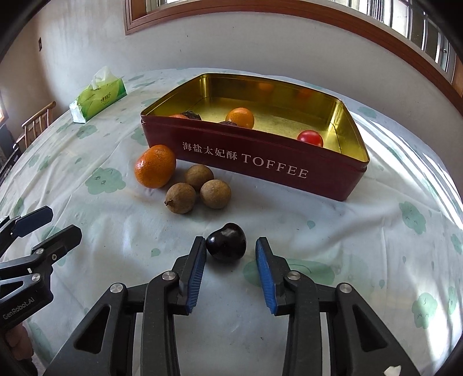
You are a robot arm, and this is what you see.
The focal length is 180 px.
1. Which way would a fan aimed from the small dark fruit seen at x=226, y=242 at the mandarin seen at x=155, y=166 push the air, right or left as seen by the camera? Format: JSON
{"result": "left"}
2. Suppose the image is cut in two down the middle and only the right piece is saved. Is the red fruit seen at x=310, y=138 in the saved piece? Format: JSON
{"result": "yes"}
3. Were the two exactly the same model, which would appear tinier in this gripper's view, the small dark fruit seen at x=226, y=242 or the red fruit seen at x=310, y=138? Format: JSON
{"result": "the red fruit"}
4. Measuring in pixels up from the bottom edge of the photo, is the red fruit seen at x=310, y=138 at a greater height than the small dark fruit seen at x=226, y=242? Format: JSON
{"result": "yes"}
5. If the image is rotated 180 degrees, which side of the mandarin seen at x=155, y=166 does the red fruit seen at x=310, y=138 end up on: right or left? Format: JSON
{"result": "left"}
